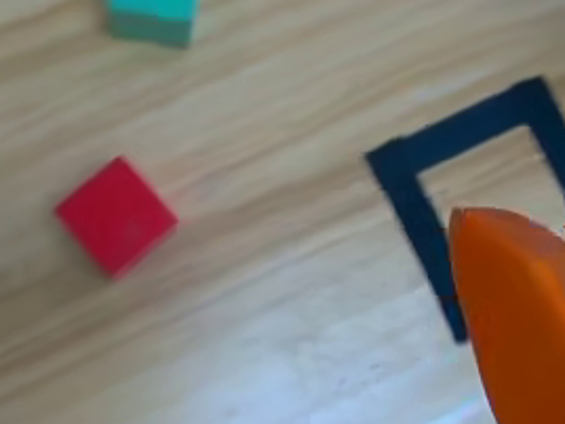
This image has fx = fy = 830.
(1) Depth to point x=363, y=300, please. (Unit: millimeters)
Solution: It's 413 millimeters away.
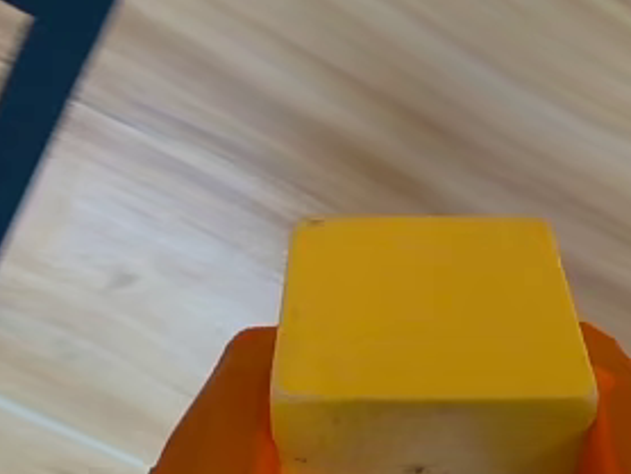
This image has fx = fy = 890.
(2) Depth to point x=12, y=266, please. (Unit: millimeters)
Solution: It's 274 millimeters away.
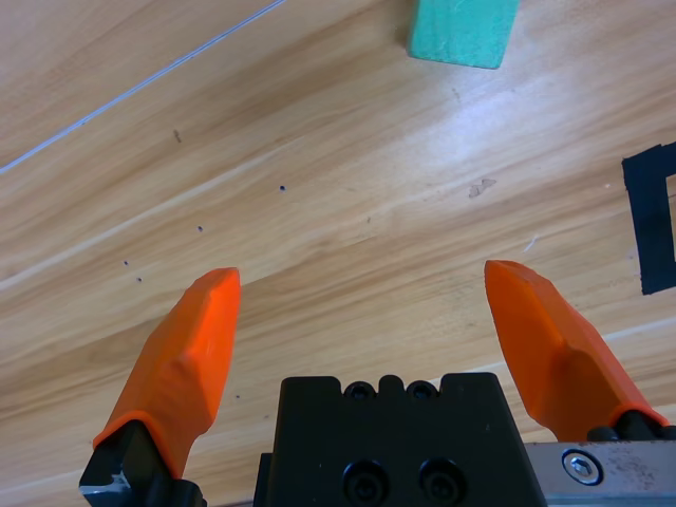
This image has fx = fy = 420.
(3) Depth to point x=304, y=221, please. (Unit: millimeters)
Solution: It's 275 millimeters away.
